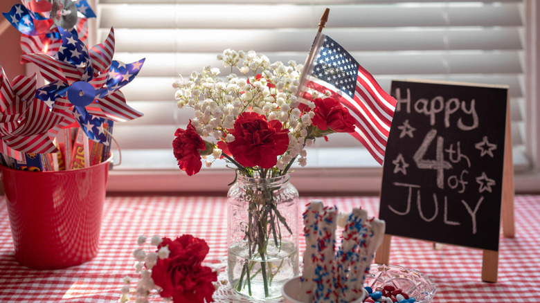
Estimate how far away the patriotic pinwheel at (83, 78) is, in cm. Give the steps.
Edges: (22, 59), (144, 59)
Physical span ≈ 25.5 cm
Span in pixels = 144 - 22 = 122 px
Focal length ≈ 580 px
Depth = focal length * physical span / span in pixels = 580 * 25.5 / 122 = 121.2 cm
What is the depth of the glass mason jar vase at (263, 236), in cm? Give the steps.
Edges: (263, 178), (263, 300)
Physical span ≈ 22.7 cm
Span in pixels = 300 - 178 = 122 px
Depth = focal length * physical span / span in pixels = 580 * 22.7 / 122 = 107.9 cm
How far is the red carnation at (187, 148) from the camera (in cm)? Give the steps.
Edges: (190, 120), (190, 175)
Physical span ≈ 9.3 cm
Span in pixels = 175 - 120 = 55 px
Depth = focal length * physical span / span in pixels = 580 * 9.3 / 55 = 98.1 cm
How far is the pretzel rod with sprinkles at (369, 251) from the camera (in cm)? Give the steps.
Edges: (378, 219), (356, 288)
Physical span ≈ 10.4 cm
Span in pixels = sqrt((378 - 356)^2 + (288 - 219)^2) = 72 px
Depth = focal length * physical span / span in pixels = 580 * 10.4 / 72 = 83.8 cm
